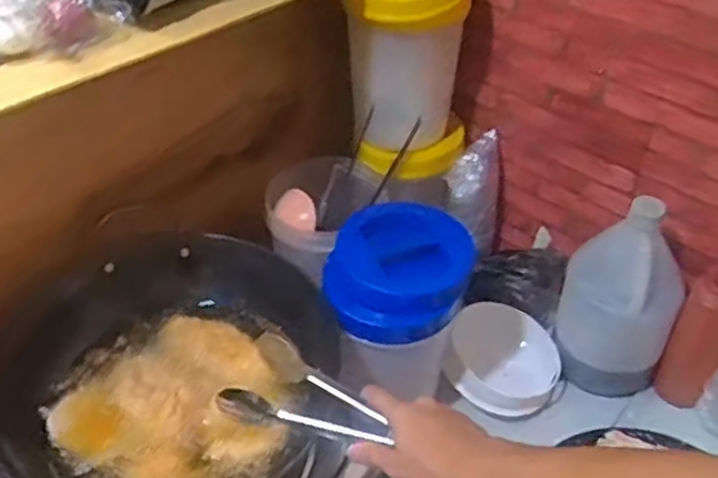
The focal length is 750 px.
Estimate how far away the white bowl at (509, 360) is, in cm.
100.9
